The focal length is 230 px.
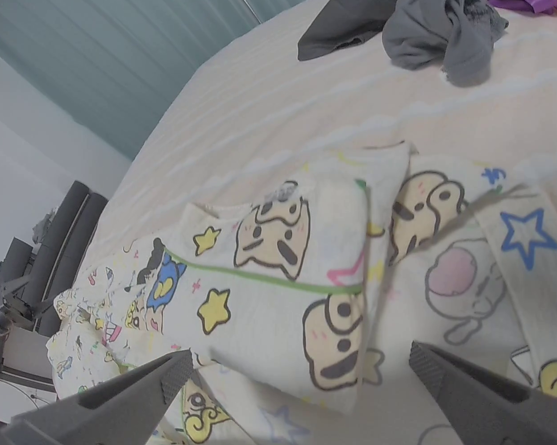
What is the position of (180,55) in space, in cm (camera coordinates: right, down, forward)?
(-66.1, -110.4, 128.9)

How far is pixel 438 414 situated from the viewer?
0.057 metres

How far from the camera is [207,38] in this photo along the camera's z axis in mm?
1188

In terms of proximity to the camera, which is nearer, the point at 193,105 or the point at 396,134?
the point at 396,134

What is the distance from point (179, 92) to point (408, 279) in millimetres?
1931

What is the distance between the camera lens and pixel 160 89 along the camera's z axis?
1.509 meters

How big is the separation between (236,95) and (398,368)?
433 mm

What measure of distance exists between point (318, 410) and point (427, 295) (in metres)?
0.070

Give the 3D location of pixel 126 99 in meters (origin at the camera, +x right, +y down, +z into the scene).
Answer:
(-1.214, -0.985, 1.540)

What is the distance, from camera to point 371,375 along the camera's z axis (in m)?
0.080

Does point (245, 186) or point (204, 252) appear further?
point (245, 186)

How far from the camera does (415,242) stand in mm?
93

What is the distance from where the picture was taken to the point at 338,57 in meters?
0.255

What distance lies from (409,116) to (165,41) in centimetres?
172.9

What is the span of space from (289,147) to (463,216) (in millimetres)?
148

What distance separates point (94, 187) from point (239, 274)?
7.407 feet

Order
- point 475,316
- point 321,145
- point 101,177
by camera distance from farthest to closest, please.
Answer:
point 101,177
point 321,145
point 475,316

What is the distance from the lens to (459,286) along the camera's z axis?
0.078m

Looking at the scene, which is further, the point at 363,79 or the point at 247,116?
the point at 247,116

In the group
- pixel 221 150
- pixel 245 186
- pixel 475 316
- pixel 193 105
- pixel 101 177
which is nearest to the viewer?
pixel 475 316

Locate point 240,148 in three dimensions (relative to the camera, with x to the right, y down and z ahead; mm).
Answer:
(-42, -82, 251)

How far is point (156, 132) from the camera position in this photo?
0.678 m

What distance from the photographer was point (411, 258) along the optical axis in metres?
0.096
